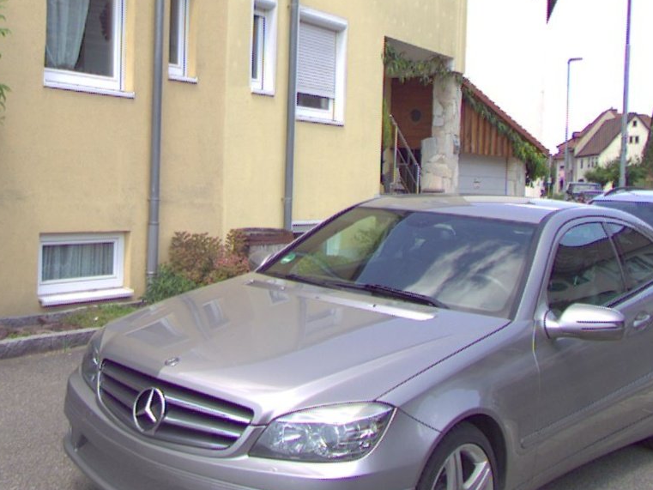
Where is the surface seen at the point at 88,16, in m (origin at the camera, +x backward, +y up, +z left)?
(-9.01, 2.43, 2.60)

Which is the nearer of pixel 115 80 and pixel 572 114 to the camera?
pixel 115 80

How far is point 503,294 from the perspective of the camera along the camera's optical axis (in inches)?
163

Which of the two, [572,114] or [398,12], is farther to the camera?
[572,114]

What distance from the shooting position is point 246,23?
993cm

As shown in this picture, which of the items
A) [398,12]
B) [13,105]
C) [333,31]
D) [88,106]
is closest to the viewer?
[13,105]

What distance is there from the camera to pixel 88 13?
8.99 meters

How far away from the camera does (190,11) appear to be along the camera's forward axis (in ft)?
30.2

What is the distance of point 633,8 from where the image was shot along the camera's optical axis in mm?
21079

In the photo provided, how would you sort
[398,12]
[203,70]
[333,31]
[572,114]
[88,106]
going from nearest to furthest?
[88,106], [203,70], [333,31], [398,12], [572,114]

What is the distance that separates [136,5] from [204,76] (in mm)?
1251

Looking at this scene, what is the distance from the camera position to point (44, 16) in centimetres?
764

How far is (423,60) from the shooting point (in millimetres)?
14090

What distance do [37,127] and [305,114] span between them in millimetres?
4517

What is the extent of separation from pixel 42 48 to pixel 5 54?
431 mm

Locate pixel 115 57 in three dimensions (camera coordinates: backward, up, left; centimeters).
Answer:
(-832, 183, 212)

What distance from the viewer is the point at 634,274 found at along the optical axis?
487 cm

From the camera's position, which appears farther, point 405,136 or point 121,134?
point 405,136

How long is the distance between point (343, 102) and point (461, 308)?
257 inches

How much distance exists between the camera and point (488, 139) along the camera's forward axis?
691 inches

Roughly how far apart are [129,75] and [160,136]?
0.67 metres

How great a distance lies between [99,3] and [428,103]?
827cm

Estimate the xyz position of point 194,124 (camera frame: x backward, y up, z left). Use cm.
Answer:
(-926, 127, 145)
